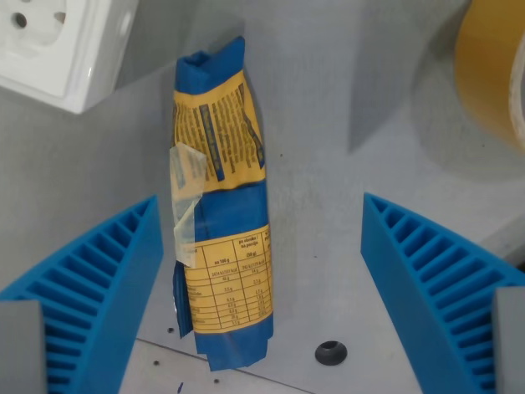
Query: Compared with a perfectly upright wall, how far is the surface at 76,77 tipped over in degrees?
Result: 58
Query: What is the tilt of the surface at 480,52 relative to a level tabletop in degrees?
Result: 89
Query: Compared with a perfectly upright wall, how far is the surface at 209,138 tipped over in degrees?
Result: 77
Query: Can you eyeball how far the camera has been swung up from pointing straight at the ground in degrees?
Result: 24
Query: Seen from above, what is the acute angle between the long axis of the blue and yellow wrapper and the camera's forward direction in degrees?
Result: 1
